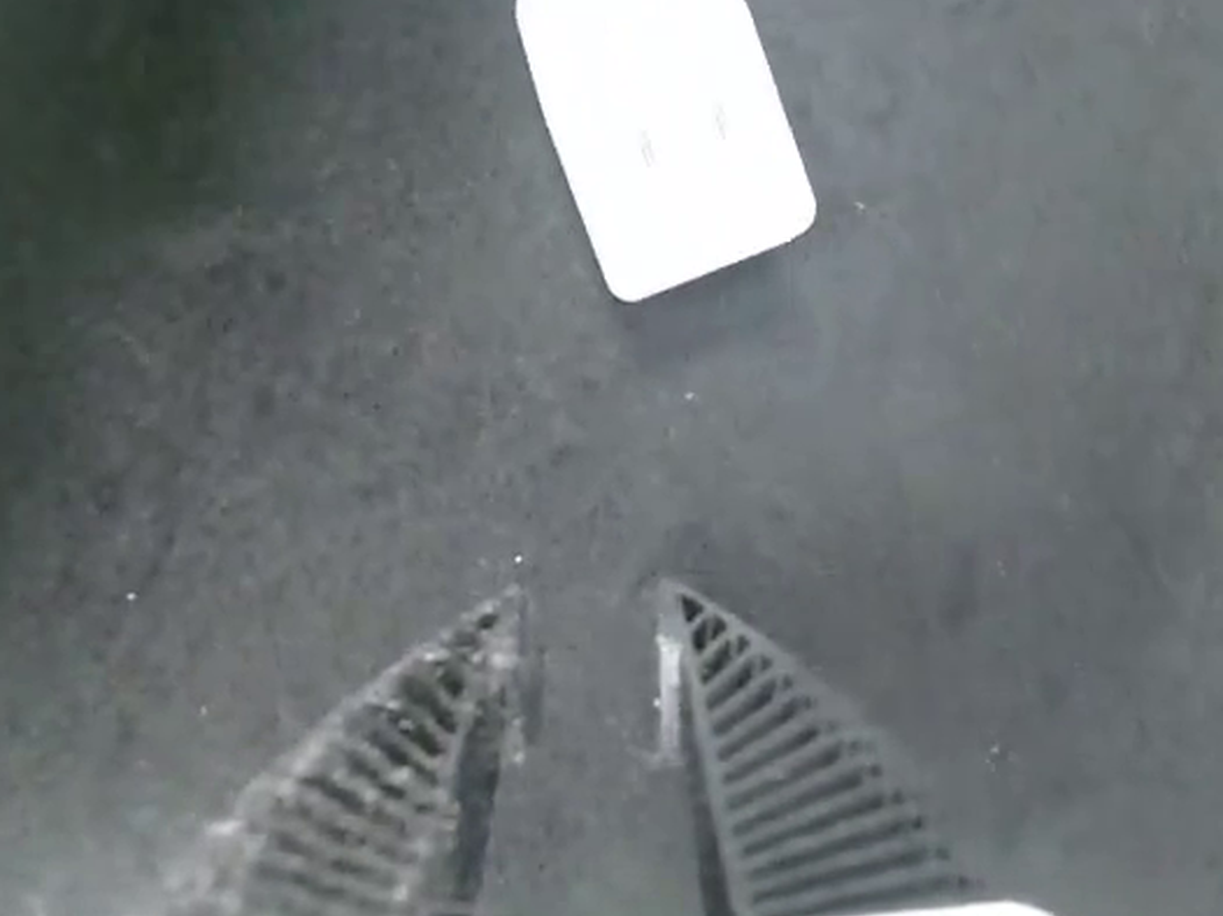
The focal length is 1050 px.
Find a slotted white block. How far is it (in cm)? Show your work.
Location: (666, 119)
Edge pixels: (552, 136), (766, 58)
Span in the image = √((766 - 552)² + (136 - 58)²) = 228 px
Actual span ≈ 3.3 cm
Distance from the camera = focal length × actual span / span in the image = 1050 × 3.3 / 228 = 15.2 cm
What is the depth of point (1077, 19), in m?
0.183
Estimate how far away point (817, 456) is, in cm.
18.3
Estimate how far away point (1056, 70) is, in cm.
18.3
